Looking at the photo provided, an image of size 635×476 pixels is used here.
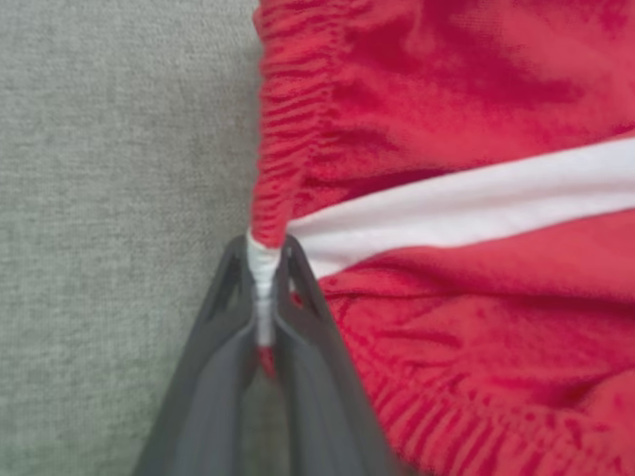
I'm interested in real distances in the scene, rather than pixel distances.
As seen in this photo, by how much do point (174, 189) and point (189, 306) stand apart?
0.030 metres

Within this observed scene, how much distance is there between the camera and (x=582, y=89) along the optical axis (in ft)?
0.444

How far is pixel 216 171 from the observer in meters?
0.113

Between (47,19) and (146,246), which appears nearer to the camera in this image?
(146,246)

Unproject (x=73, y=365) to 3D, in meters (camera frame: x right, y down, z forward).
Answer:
(-0.046, 0.024, 0.084)

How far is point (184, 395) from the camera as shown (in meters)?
0.063

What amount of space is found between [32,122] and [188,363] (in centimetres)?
8.0

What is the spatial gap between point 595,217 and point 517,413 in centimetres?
5.6

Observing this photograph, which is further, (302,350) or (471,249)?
(471,249)

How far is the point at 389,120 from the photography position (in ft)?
0.374

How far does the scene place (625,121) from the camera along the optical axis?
0.459 feet

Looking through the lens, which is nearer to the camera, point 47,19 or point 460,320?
point 460,320

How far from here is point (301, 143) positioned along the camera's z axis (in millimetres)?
100

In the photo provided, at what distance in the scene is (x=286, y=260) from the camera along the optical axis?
3.71 inches

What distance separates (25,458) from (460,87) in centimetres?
12.7

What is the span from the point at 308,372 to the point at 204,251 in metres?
0.043

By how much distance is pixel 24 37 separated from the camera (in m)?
0.121

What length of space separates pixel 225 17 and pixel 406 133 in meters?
0.076

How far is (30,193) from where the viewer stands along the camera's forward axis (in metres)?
0.098

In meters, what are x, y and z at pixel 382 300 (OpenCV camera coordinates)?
(0.014, 0.014, 0.104)

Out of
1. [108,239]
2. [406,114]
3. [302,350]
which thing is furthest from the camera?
[406,114]

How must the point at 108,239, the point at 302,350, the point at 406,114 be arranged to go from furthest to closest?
the point at 406,114
the point at 108,239
the point at 302,350

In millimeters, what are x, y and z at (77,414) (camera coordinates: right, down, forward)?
(-43, 32, 80)
